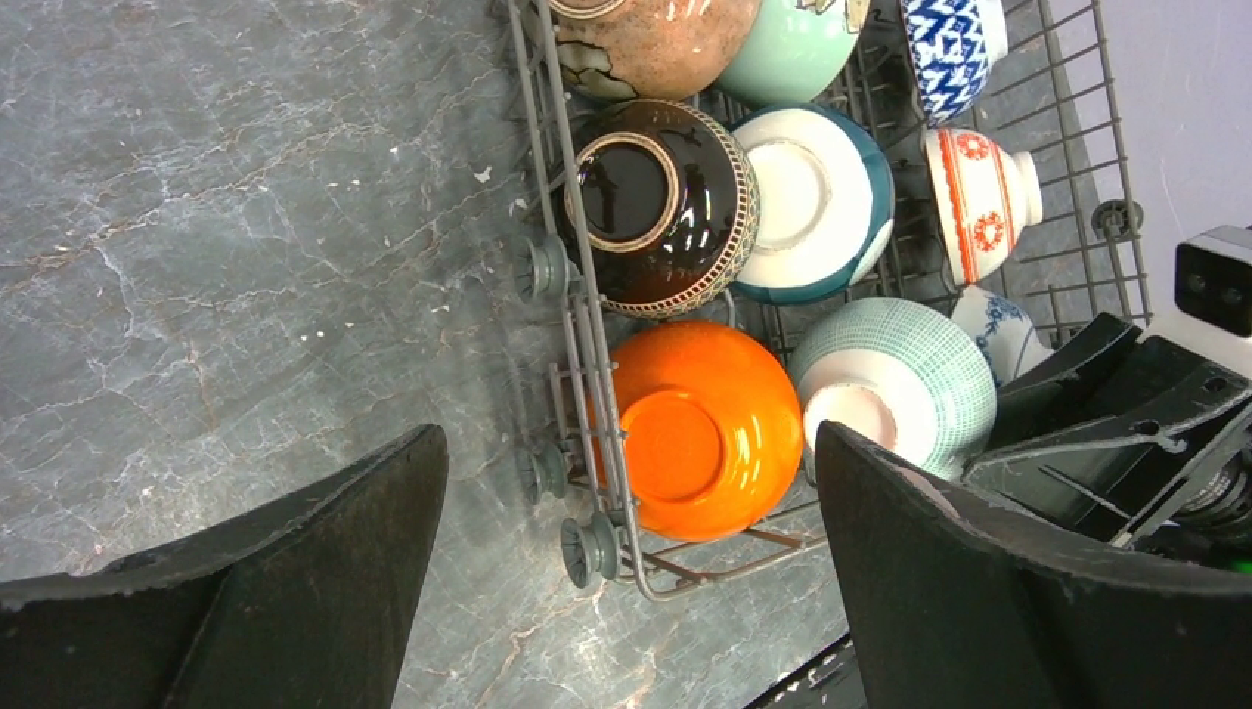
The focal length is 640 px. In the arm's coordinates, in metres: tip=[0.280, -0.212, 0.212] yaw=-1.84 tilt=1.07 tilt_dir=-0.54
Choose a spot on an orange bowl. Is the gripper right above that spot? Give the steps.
Orange bowl: pixel (706, 395)
Spot straight below the gripper: (456, 437)
Offset right in the image ~ 0.097 m
Offset up in the image ~ 0.018 m
Image right, in the arm's axes = (cos(yaw), sin(yaw)) = (cos(-1.84), sin(-1.84)) = (-0.266, -0.964)
Image up, in the arm's axes = (-sin(yaw), cos(yaw)) = (0.964, -0.266)
Move = offset right * image right + offset up * image up = 0.097 * (-0.266, -0.964) + 0.018 * (0.964, -0.266) = (-0.008, -0.098) m
Target = tip + move = (0.280, -0.212) + (-0.008, -0.098) = (0.272, -0.310) m
Distance to move = sqrt((-0.008)**2 + (-0.098)**2) = 0.098 m
Lined up (within 0.02 m)? 0.098 >= 0.02, so no
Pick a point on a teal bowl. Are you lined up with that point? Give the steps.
Teal bowl: pixel (889, 368)
Spot straight below the gripper: (456, 437)
Offset right in the image ~ 0.185 m
Offset up in the image ~ 0.032 m
Image right, in the arm's axes = (cos(yaw), sin(yaw)) = (cos(-1.84), sin(-1.84)) = (-0.266, -0.964)
Image up, in the arm's axes = (-sin(yaw), cos(yaw)) = (0.964, -0.266)
Move = offset right * image right + offset up * image up = 0.185 * (-0.266, -0.964) + 0.032 * (0.964, -0.266) = (-0.018, -0.187) m
Target = tip + move = (0.280, -0.212) + (-0.018, -0.187) = (0.262, -0.399) m
Distance to move = sqrt((-0.018)**2 + (-0.187)**2) = 0.188 m
Lined up (within 0.02 m)? 0.188 >= 0.02, so no
